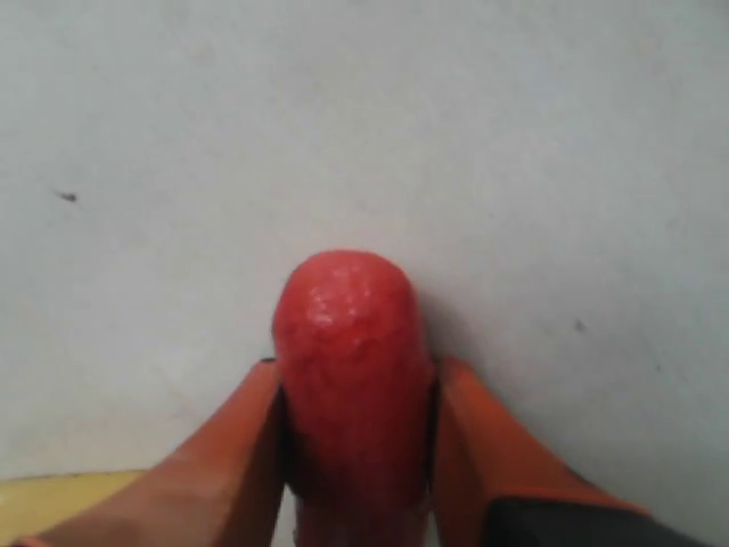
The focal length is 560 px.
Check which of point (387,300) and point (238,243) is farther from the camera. point (238,243)
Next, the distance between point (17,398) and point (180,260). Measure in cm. around 5.4 centimetres
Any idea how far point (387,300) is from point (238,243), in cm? around 3.8 centimetres
